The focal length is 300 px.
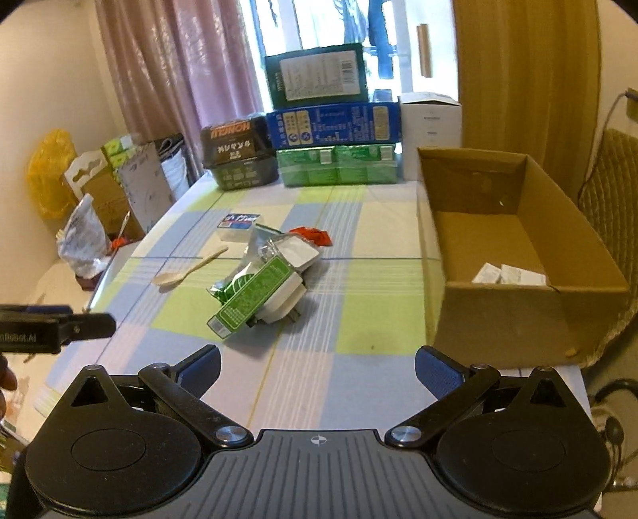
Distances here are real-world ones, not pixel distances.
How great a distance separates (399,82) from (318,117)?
1197 millimetres

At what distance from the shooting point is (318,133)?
0.571 m

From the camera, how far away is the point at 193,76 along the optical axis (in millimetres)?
1277

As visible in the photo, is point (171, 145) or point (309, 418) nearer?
point (309, 418)

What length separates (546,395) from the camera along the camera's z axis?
65 mm

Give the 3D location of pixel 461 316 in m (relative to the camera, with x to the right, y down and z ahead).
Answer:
(0.122, 0.035, 0.233)

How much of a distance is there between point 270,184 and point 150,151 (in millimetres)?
996

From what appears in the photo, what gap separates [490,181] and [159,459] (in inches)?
21.81

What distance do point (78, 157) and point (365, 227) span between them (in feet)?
5.156

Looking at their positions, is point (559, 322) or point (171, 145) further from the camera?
point (171, 145)

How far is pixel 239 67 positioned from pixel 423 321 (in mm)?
1587

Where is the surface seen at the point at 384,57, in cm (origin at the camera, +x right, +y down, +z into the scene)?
(45.9, -153.4, 164.8)

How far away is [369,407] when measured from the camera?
0.278 m

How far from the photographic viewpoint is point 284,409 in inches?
11.36

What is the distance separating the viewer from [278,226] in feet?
1.823

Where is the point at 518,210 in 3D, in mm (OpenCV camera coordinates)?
(374, -122, 460)

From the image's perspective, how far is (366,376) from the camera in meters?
0.307

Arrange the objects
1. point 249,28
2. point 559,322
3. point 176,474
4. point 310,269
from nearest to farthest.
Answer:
point 176,474, point 559,322, point 310,269, point 249,28

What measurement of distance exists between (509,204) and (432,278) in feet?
1.049

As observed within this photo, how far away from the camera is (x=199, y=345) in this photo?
37.0 cm

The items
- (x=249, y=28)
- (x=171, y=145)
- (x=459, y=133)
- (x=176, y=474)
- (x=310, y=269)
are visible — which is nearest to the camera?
(x=176, y=474)

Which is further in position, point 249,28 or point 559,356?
point 249,28

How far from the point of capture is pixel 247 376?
1.066ft
